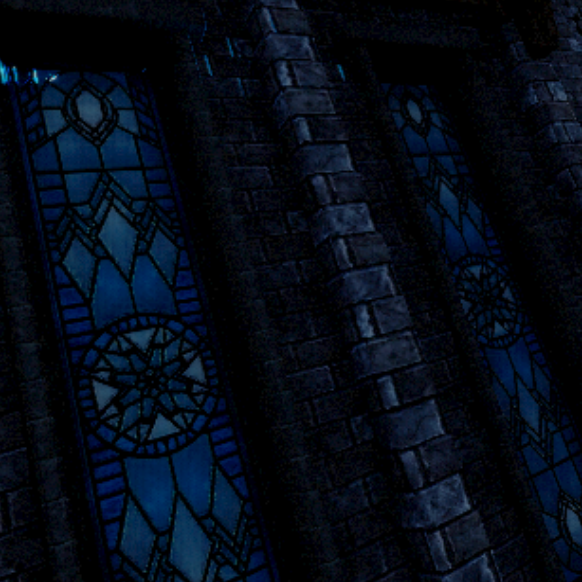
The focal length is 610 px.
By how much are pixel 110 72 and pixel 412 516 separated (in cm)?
368

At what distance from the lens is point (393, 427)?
393 centimetres

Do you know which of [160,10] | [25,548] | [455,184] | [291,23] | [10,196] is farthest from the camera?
[455,184]

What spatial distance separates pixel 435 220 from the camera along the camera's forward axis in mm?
5345

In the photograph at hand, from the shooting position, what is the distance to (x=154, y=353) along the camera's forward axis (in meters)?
3.91

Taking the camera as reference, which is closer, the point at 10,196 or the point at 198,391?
the point at 10,196

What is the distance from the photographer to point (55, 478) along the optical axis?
315cm

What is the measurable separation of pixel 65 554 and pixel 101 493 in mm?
494

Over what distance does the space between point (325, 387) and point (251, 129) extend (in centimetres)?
196

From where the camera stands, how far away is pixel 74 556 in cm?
312

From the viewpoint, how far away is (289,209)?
4398 mm

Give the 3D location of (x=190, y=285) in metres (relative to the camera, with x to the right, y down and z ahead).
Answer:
(-0.66, -0.06, 4.15)

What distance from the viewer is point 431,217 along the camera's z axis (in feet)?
17.5

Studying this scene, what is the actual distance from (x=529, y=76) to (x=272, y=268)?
3722 mm

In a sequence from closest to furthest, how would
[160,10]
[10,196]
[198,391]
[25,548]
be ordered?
[25,548], [10,196], [198,391], [160,10]

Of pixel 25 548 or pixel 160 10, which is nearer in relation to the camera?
pixel 25 548

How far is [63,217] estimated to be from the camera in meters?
3.92

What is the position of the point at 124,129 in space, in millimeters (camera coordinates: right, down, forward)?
(-1168, -1157, 4288)

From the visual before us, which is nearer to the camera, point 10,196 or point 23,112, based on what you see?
point 10,196

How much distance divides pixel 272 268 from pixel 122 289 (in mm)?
982

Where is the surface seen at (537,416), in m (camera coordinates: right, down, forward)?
(2.11, 1.04, 5.14)

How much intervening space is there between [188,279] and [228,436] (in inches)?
41.7

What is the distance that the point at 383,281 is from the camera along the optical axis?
4.22 m
